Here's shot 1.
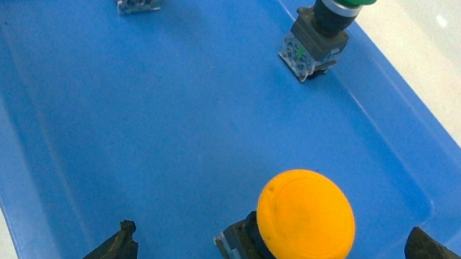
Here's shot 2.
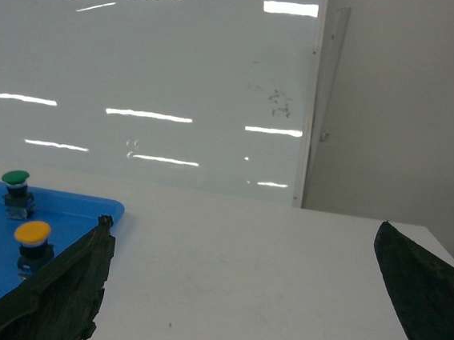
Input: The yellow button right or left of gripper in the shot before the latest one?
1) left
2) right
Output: 2)
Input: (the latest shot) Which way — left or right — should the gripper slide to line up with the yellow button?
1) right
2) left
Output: 2)
